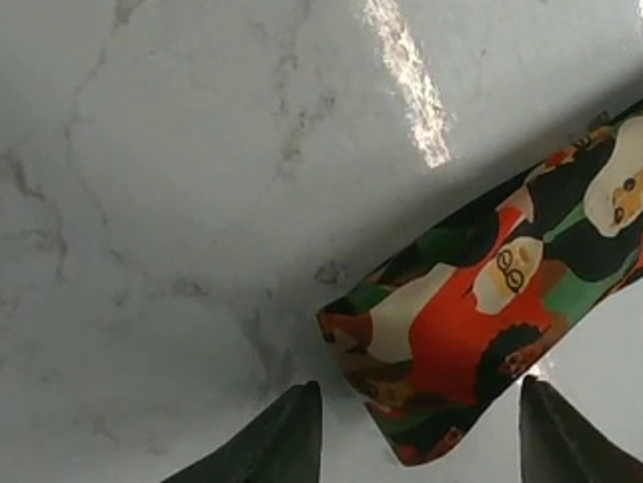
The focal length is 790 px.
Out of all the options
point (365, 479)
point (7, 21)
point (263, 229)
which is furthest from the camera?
point (365, 479)

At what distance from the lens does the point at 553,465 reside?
0.106 m

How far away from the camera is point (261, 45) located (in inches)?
5.23

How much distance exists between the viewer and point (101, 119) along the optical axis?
0.129m

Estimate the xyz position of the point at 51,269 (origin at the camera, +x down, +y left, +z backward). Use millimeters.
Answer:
(5, 43, -134)

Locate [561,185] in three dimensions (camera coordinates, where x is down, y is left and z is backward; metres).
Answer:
(-0.011, -0.045, -0.145)

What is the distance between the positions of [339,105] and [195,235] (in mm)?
34

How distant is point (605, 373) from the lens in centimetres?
18.5

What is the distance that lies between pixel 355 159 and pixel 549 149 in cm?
4.3

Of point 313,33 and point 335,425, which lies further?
point 335,425

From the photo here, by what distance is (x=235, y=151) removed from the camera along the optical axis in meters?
0.137

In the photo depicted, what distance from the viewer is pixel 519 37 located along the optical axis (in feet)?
0.484

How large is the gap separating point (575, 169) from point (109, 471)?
4.10 inches

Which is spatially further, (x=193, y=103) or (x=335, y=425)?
(x=335, y=425)

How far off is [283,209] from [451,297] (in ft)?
0.111

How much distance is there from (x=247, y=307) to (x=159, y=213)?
0.079ft

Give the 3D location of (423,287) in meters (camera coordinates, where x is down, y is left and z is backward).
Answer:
(0.008, -0.018, -0.136)

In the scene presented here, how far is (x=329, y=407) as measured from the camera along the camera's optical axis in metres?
0.161

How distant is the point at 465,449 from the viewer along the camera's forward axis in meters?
0.177

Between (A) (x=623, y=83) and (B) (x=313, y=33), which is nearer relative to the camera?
(B) (x=313, y=33)

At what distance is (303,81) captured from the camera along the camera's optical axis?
0.137m

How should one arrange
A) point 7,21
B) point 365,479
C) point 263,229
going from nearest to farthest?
point 7,21 < point 263,229 < point 365,479

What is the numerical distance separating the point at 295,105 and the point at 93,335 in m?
0.052
